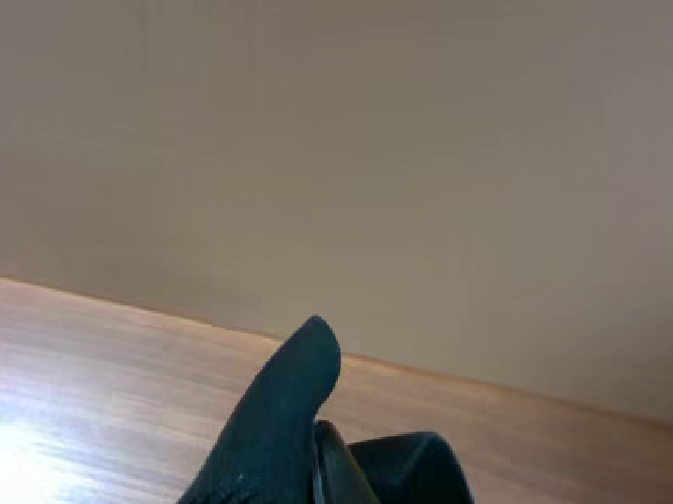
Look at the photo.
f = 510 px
I'd like the distance from the camera to point column 387, row 422.

65.0 cm

Looking from the camera, how much further away is point column 496, row 461 than point column 299, row 42?

22.6 cm

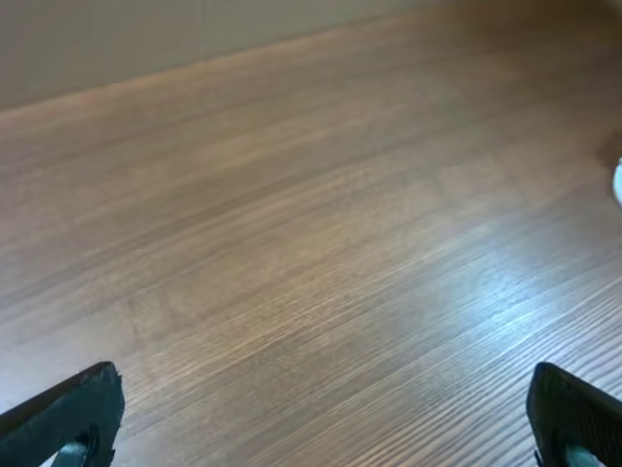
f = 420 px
I'd like the distance from the camera to point column 369, row 367.

40.9 cm

Looking from the camera, how much further away is point column 236, row 59 than point column 115, row 322?

17.9 cm

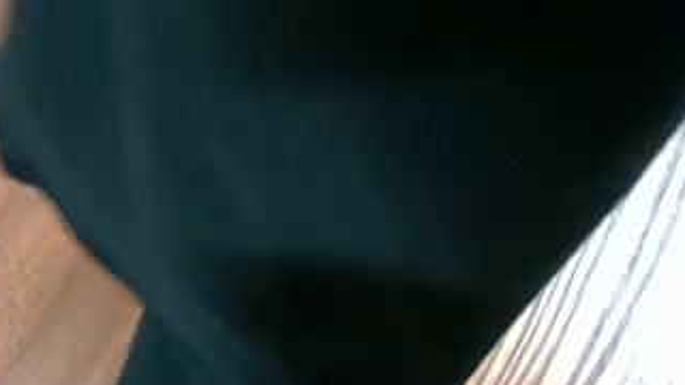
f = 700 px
I'd like the distance from the camera to point column 630, row 313.

45.3 cm

